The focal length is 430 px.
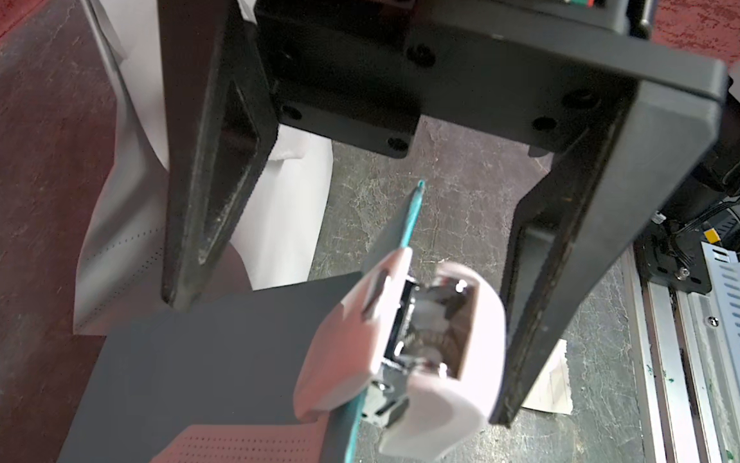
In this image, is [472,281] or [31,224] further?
[31,224]

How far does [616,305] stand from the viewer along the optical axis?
44.5 centimetres

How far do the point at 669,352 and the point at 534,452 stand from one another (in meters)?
0.181

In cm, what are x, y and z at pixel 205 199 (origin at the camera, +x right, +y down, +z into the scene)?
(-4.4, -0.8, 11.4)

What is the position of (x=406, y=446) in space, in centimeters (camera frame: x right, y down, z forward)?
(0.7, 3.9, 8.2)

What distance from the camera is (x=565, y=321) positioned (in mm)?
106

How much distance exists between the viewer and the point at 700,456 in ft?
1.228

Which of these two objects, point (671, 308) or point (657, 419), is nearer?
point (657, 419)

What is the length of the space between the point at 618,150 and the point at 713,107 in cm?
2.0

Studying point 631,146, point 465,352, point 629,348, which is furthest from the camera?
point 629,348

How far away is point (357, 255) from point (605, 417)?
24.8cm

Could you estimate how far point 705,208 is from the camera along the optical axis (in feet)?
1.532

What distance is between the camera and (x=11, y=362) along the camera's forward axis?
29.1 cm

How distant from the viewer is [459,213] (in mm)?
467

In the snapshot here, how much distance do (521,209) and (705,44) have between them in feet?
2.447

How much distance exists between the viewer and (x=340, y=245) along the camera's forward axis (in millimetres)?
413

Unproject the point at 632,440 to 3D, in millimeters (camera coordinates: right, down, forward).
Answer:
(216, 164, 369)

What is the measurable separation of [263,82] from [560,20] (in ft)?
0.280

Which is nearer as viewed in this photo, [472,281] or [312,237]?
[472,281]

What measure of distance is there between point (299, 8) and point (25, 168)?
39.5 centimetres

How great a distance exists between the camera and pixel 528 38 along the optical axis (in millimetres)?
106

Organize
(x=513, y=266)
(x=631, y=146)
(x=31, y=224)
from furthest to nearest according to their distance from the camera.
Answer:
(x=31, y=224) > (x=513, y=266) > (x=631, y=146)

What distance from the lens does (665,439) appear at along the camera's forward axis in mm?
376
